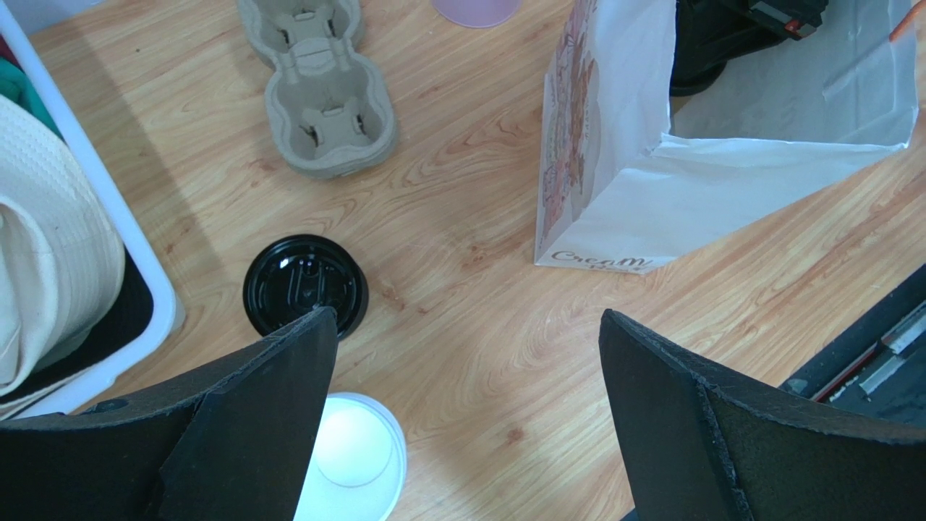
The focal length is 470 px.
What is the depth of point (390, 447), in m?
0.322
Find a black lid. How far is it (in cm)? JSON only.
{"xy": [304, 286], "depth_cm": 36.3}
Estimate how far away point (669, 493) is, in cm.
9.6
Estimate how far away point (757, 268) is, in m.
0.480
